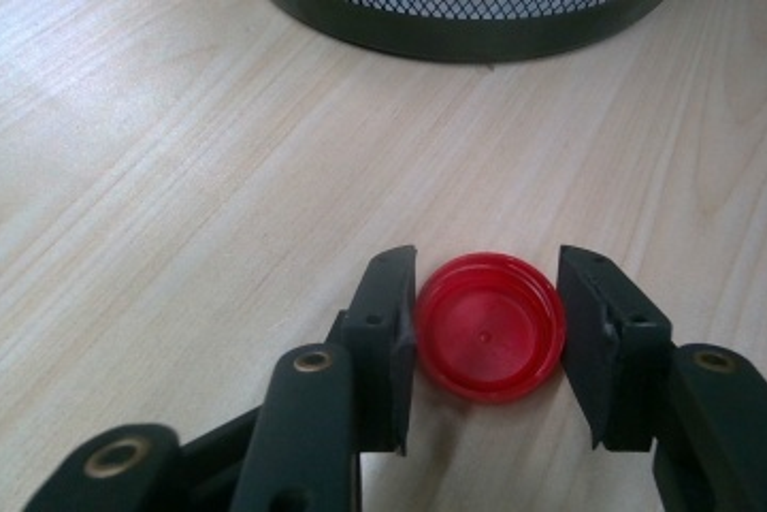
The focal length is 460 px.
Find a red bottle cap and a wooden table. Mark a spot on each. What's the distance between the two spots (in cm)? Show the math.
Red bottle cap: at (488, 325), depth ≈ 9.2 cm
Wooden table: at (152, 161), depth ≈ 13.4 cm
Gap in the image plane ≈ 10.3 cm
Depth gap = 13.4 − 9.2 = 4.2 cm
Straight-line distance = √(gap in the image plane² + depth gap²) = √(10.3² + 4.2²) = 11.1 cm
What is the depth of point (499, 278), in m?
0.095
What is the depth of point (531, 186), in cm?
13.2
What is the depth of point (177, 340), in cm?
11.0
